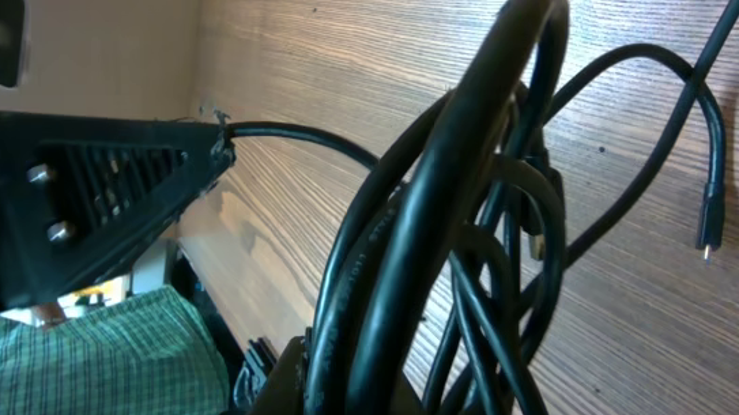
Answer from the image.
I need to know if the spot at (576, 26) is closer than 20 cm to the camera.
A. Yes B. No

B

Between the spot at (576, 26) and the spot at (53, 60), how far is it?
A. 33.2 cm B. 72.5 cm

B

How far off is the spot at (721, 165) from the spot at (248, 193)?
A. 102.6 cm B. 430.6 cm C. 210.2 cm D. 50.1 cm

D

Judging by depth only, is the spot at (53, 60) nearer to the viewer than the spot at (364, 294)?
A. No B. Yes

A

